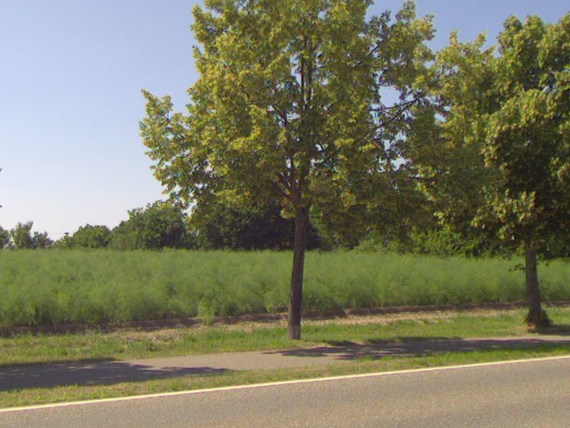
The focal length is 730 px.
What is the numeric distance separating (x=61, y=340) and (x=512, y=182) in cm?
1288

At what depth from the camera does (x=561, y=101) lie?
899 inches

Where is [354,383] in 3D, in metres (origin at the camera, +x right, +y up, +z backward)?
(0.79, -1.92, -8.78)

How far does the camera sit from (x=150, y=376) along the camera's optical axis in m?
9.42

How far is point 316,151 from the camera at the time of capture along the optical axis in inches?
707

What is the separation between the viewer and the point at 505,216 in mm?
20945

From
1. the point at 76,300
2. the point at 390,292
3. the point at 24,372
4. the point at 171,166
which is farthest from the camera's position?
the point at 390,292

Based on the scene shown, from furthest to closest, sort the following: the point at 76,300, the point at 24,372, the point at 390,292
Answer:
the point at 390,292, the point at 76,300, the point at 24,372

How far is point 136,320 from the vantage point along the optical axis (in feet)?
70.0

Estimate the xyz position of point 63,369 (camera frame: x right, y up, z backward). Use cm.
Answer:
(-351, -237, -1112)

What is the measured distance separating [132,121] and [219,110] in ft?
8.80

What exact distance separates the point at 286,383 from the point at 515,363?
408 centimetres

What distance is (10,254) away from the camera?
3648 centimetres

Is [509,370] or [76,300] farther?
[76,300]

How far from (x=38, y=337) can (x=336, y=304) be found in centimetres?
1159

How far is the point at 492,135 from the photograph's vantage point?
836 inches

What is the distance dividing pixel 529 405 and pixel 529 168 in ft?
46.9

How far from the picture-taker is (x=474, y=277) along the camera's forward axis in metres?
30.5

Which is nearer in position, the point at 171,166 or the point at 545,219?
the point at 171,166

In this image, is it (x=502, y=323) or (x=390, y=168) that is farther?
(x=502, y=323)

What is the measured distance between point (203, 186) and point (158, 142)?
1.74m

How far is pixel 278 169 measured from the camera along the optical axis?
653 inches

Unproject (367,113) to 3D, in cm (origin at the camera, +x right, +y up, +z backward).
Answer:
(173, 211, -1699)
